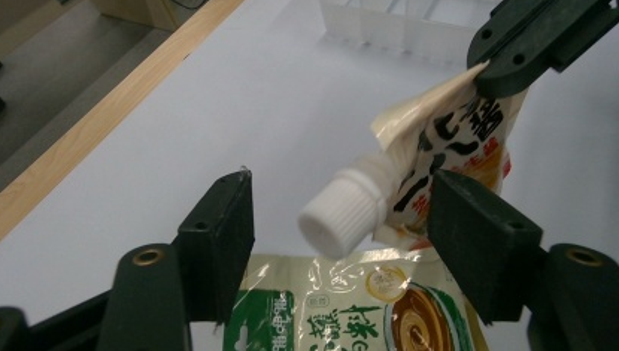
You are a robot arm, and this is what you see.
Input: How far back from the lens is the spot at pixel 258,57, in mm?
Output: 405 mm
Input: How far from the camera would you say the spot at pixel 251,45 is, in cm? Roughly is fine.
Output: 42 cm
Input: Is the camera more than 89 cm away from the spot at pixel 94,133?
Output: nope
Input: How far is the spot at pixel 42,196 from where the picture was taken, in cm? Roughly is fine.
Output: 36 cm
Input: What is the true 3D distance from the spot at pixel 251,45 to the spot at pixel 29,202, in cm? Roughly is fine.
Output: 32 cm
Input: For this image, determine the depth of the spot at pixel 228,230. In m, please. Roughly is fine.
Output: 0.08 m
